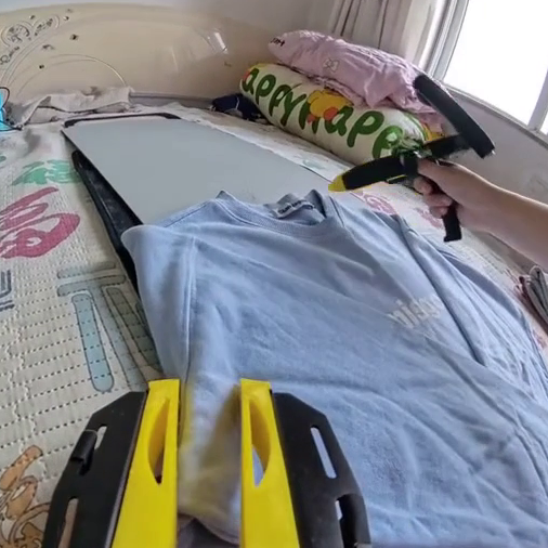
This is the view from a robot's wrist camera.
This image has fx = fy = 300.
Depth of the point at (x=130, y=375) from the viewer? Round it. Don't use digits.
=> Twenty-one centimetres
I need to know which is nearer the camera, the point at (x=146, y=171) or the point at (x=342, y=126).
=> The point at (x=146, y=171)
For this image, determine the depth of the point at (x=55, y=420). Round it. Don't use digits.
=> Sixteen centimetres
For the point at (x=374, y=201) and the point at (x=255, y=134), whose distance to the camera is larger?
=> The point at (x=255, y=134)
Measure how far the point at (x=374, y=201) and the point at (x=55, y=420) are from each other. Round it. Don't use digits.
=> Ninety-six centimetres
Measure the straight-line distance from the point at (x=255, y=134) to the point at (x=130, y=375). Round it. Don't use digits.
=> One hundred forty-five centimetres
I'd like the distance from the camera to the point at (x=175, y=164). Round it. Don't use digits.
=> Sixty-eight centimetres
